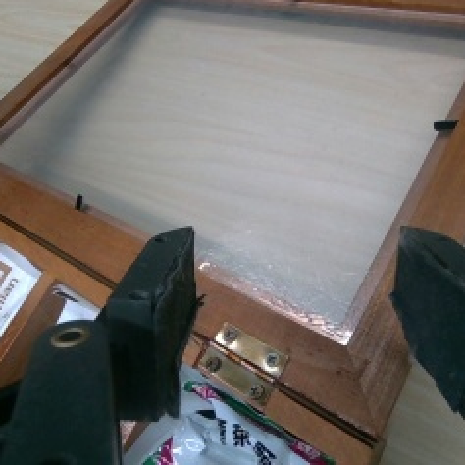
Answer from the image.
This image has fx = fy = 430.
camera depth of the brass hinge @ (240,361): 12 cm
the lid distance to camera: 23 cm
